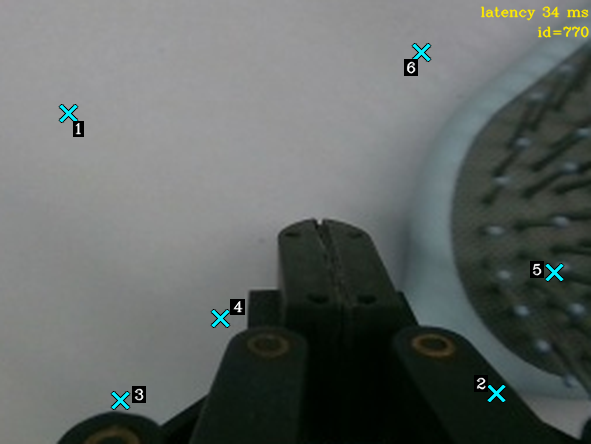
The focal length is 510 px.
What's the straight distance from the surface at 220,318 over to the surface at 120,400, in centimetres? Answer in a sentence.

The segment joining the surface at 220,318 and the surface at 120,400 has a length of 3.0cm.

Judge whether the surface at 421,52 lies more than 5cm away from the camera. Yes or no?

yes

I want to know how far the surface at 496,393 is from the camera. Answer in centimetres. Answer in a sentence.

The estimated depth of the surface at 496,393 from the camera is 6.2cm.

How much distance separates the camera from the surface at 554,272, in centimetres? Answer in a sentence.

The image puts the surface at 554,272 at a depth of 10.1cm.

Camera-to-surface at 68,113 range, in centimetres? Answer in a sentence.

Along the camera's viewing axis, the surface at 68,113 is 12.5cm out.

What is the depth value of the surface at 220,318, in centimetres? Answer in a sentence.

Looking through the camera, the surface at 220,318 is about 12.0cm away.

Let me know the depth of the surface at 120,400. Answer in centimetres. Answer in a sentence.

Relative to the camera, the surface at 120,400 sits at a depth of 11.6cm.

